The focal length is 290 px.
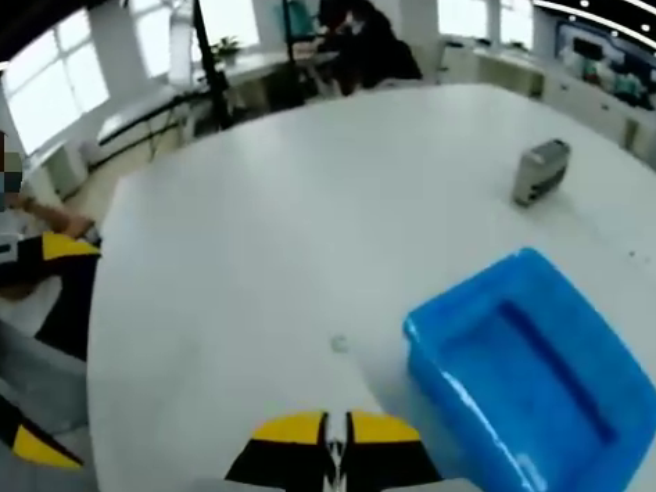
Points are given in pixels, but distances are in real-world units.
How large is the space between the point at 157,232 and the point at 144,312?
0.134 m

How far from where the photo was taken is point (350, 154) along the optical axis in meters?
0.418

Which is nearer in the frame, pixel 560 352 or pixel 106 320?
pixel 560 352

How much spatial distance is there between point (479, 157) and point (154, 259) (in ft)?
1.524

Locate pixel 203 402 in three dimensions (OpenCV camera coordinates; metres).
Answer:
(-0.090, 0.110, 0.173)

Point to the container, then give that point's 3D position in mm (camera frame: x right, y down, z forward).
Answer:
(531, 391), at (142, 99, 148)

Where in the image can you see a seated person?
(366,38)

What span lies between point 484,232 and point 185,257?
1.040 ft

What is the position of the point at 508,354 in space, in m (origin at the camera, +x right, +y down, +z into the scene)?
(0.131, 0.077, 0.173)

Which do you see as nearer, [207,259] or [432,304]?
[432,304]

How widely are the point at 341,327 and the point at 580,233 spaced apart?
0.307 m

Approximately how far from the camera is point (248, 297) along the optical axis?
0.241 m

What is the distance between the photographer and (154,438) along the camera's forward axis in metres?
0.150

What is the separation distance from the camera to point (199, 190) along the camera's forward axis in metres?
0.395

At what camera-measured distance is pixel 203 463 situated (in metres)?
0.139

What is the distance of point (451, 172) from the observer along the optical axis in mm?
360

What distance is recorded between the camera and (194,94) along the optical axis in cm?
54.5

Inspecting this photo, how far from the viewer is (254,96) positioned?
2.351m

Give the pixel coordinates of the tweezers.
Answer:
[336, 467]

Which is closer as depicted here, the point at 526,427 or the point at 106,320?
the point at 526,427
